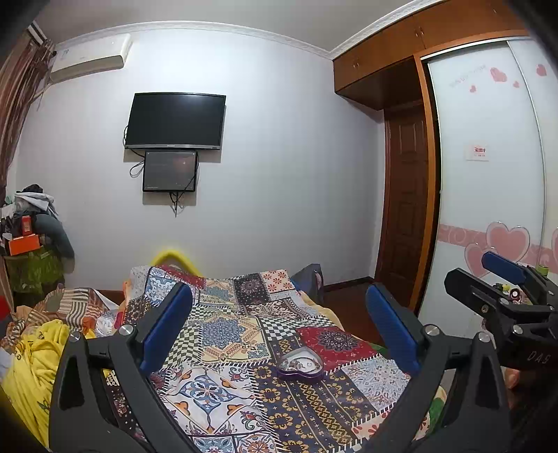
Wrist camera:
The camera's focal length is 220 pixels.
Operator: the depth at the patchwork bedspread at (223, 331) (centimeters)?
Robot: 52
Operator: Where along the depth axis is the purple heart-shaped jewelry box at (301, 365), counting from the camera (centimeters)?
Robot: 39
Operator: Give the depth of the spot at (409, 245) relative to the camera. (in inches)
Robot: 71
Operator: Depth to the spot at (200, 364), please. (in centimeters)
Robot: 38
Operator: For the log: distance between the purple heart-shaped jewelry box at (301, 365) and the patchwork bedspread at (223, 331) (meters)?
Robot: 0.24
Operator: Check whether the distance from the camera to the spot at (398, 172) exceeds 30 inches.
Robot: Yes.
